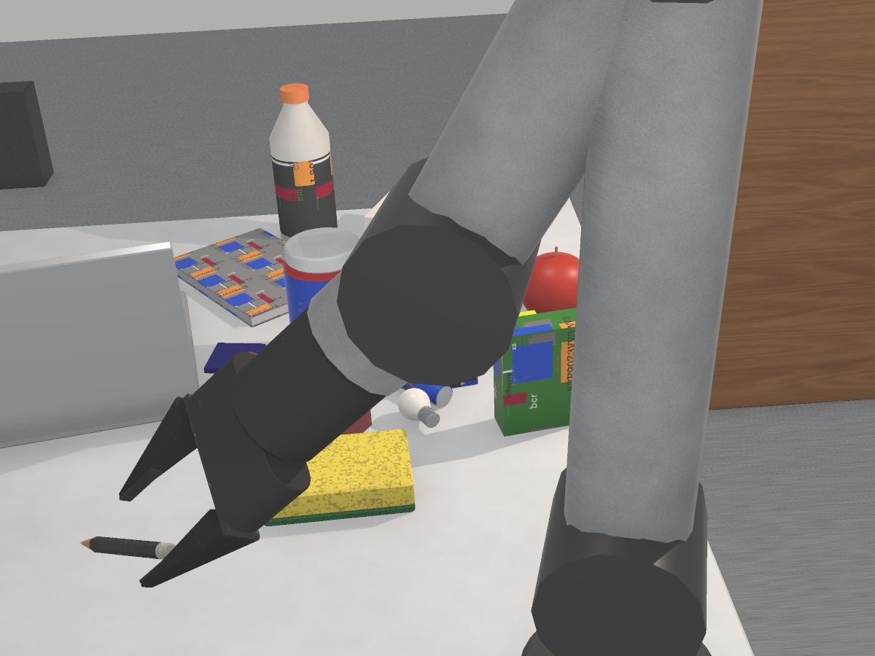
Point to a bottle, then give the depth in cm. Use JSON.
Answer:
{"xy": [302, 165], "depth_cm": 121.9}

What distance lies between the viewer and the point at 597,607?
58.6cm

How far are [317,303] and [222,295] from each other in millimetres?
580

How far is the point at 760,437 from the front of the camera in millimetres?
2344

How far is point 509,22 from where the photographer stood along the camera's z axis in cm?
49.5

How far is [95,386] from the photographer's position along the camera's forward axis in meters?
0.924

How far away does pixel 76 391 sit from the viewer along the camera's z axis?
923mm

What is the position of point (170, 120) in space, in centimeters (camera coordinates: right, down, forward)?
(-99.9, -77.5, 426.3)

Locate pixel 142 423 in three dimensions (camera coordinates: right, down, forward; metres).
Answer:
(-0.252, 0.081, 0.976)

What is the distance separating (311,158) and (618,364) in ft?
2.453

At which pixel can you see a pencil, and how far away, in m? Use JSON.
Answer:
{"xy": [129, 547], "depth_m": 0.695}

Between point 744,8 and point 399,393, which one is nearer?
point 744,8

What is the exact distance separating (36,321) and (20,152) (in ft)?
10.042

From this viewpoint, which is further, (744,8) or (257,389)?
(257,389)

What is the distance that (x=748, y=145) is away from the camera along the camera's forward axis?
2144mm

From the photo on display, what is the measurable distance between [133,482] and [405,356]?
0.236 m

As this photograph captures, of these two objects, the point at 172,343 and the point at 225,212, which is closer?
the point at 172,343

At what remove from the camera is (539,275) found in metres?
1.069

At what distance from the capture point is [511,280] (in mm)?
538
